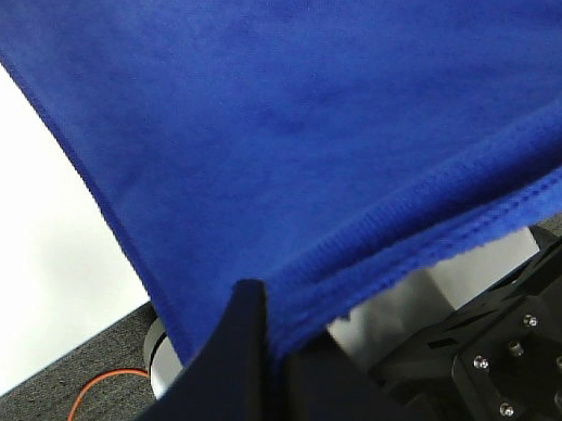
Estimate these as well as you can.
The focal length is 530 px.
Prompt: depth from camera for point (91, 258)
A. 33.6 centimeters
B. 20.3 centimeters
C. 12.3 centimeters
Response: A.

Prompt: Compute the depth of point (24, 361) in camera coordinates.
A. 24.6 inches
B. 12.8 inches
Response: B.

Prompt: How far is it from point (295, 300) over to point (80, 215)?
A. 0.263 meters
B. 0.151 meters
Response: A.

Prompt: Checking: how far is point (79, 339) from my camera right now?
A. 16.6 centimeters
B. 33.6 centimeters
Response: B.

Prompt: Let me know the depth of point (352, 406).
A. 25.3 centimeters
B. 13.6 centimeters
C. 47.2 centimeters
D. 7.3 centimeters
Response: D.

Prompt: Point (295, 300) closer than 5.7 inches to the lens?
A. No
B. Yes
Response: B.

